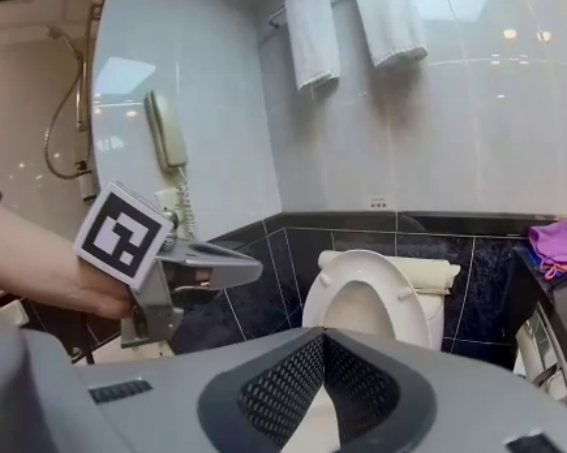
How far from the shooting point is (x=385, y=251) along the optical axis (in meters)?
0.572

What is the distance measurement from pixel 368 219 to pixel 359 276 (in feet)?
0.712

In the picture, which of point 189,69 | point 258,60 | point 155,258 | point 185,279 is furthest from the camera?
point 258,60

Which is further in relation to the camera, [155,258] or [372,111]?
[372,111]

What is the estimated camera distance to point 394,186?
49.7 cm

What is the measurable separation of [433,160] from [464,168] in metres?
0.085

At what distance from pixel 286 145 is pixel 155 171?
438 millimetres

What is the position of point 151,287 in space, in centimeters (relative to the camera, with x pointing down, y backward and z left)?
(5.2, -16.2, 11.8)

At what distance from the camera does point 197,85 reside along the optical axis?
20.60 inches

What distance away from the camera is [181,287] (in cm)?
19.0

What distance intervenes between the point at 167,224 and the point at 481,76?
2.191 ft

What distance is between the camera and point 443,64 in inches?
12.00

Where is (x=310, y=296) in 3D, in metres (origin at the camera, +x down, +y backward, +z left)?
(0.201, -0.543, -0.074)

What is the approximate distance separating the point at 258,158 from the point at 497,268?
86.4cm

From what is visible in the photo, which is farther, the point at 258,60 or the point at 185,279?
the point at 258,60

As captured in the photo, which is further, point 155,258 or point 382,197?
point 382,197

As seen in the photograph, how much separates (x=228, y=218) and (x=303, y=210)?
27.3 cm

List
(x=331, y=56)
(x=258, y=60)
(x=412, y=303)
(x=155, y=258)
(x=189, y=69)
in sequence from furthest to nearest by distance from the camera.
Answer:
1. (x=258, y=60)
2. (x=189, y=69)
3. (x=331, y=56)
4. (x=412, y=303)
5. (x=155, y=258)

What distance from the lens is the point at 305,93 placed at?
1.930ft

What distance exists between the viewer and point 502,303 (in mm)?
340

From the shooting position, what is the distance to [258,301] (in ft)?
2.444

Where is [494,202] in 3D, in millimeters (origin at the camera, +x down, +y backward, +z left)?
(-66, -319, -522)

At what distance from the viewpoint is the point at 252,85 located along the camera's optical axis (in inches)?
26.22
